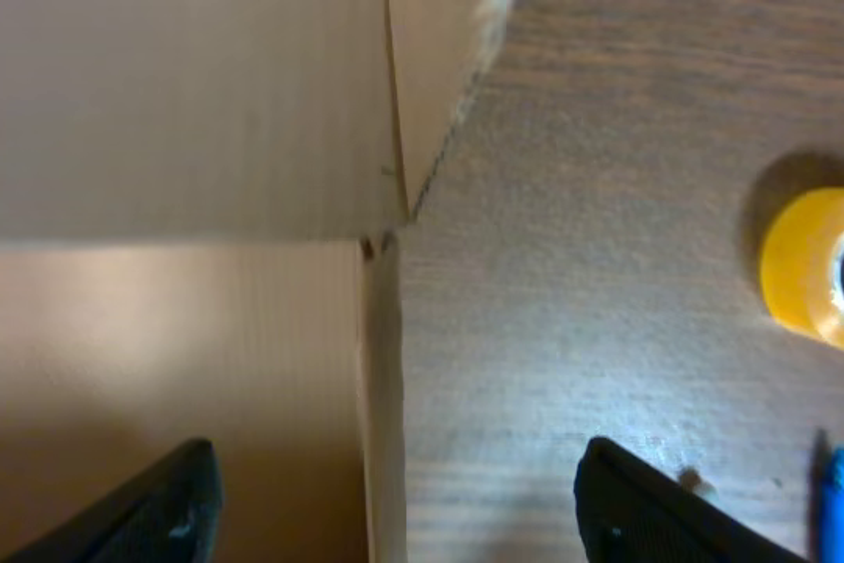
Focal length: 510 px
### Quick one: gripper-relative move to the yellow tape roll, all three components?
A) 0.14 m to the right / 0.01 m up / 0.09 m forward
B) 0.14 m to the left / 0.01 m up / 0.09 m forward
A)

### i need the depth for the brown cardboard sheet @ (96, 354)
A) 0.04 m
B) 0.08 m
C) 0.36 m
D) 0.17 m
D)

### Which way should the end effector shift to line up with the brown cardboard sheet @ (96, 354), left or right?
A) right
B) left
B)

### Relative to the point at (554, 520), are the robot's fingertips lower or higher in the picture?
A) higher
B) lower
A)

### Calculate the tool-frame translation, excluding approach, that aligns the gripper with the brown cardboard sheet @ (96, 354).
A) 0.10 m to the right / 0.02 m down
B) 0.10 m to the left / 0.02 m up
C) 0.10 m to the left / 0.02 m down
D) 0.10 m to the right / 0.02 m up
C)

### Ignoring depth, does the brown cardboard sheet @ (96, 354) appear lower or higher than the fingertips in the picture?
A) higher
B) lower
A)

